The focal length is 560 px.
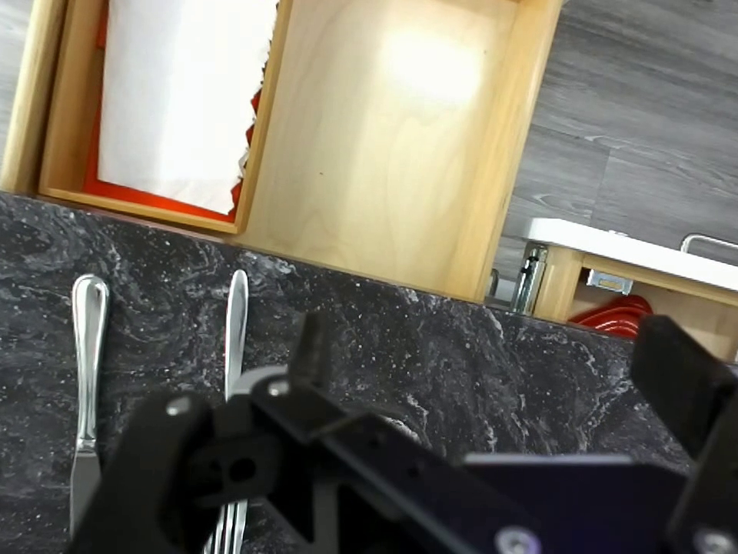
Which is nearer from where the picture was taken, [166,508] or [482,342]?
[166,508]

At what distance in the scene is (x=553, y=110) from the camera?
129.2 cm

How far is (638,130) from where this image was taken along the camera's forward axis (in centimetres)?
132.6

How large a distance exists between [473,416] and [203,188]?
0.295 m

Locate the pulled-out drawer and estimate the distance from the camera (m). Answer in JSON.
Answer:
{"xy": [376, 154], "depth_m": 0.527}

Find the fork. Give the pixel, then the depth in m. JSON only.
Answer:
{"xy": [238, 322], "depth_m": 0.374}

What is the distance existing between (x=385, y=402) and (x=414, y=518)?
0.323m

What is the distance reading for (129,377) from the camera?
14.58 inches

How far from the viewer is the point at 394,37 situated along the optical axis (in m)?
0.517

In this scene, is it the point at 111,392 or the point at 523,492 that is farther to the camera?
the point at 111,392

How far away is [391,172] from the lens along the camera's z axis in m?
0.531

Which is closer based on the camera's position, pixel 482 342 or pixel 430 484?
pixel 430 484

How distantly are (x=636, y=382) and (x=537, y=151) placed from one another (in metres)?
1.226

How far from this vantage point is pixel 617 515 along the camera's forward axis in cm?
8.4

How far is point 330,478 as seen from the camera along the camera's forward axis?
9.3 cm

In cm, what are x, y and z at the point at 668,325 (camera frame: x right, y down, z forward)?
(7.8, 1.3, 14.5)

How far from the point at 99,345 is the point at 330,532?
0.307 m

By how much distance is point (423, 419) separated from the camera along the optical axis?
1.308 ft

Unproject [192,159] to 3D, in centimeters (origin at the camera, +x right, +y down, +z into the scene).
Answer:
(-15.2, -10.1, 48.8)
